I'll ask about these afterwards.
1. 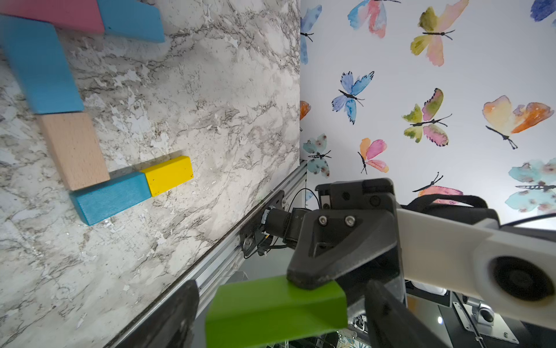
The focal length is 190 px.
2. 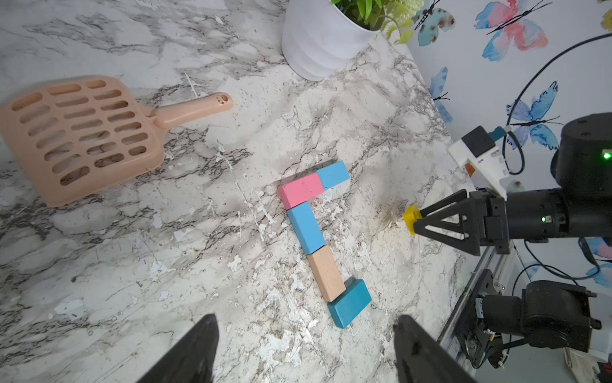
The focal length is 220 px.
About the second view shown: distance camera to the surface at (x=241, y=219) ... 10.1 in.
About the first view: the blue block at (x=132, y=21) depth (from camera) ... 7.5 in.
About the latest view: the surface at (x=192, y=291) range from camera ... 8.5 in.
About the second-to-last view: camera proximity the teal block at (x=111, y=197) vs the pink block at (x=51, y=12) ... The pink block.
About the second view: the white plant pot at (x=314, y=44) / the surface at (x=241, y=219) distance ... 9.4 in.
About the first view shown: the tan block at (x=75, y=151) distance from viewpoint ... 6.6 in.
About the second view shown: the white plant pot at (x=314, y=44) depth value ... 12.2 in.
